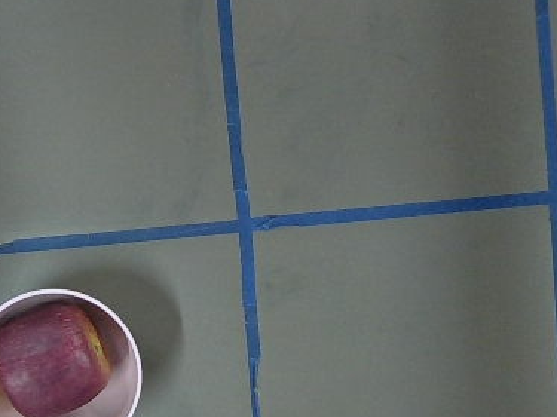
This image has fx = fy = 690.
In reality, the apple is 7 centimeters wide.
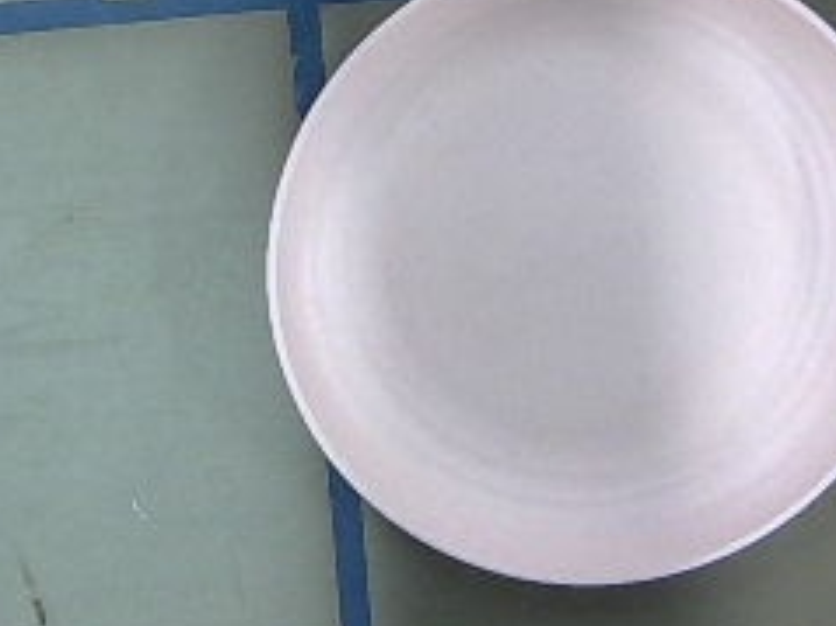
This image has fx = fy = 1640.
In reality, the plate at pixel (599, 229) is 19 centimeters wide.
